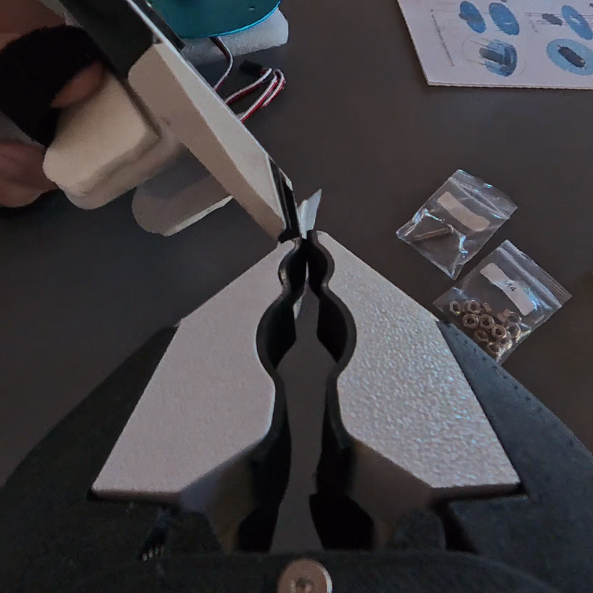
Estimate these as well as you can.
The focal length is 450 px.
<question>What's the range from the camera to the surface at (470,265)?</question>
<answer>Estimated at 22.3 centimetres.</answer>
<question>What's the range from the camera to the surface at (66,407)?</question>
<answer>Estimated at 17.9 centimetres.</answer>
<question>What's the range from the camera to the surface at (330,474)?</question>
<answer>Estimated at 17.5 centimetres.</answer>
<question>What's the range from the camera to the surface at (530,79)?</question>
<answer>Estimated at 29.5 centimetres.</answer>
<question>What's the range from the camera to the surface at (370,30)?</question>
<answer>Estimated at 30.1 centimetres.</answer>
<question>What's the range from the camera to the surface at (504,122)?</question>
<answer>Estimated at 27.4 centimetres.</answer>
